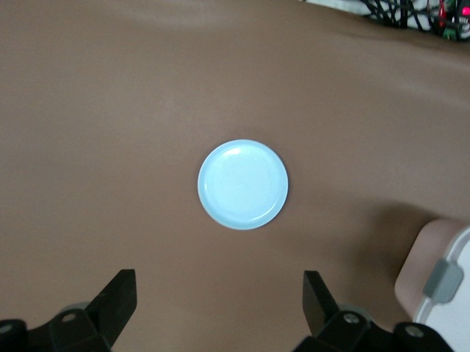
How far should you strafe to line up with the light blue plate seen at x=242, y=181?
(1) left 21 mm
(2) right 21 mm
(2)

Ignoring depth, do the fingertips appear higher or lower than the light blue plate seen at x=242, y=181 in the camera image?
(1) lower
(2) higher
(1)

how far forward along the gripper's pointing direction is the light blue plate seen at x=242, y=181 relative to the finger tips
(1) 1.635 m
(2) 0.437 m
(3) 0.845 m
(2)

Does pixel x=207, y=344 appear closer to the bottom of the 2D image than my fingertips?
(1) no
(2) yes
(2)

